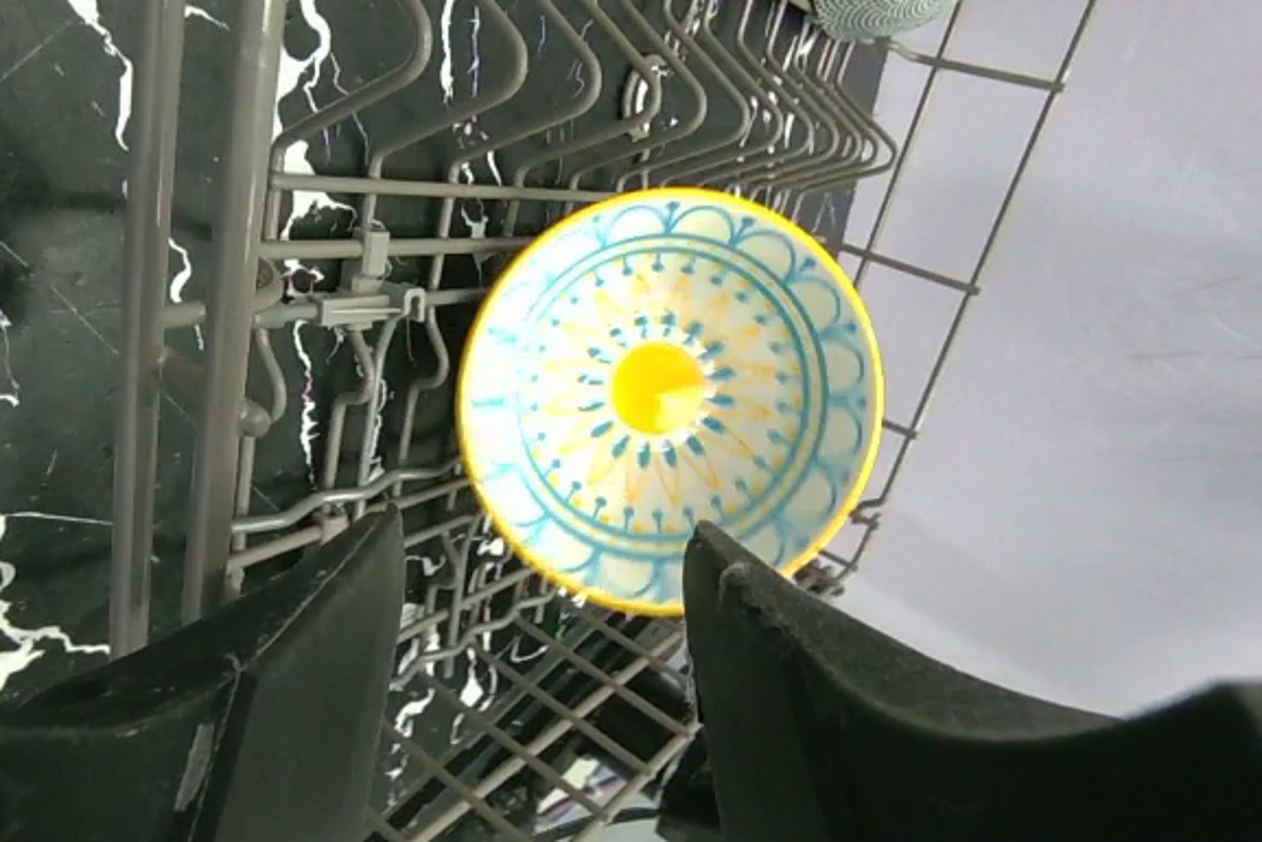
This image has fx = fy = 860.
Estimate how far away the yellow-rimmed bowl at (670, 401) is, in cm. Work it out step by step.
Physical size: about 12.5 cm
Edges: (468, 473), (869, 321)
Size in pixels = sqrt((869 - 468)^2 + (473 - 321)^2) = 429 px
Depth = focal length * physical size / size in pixels = 860 * 12.5 / 429 = 25.1 cm
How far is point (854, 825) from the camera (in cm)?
6.4
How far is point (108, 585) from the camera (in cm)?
20.4
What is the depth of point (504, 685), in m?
0.41
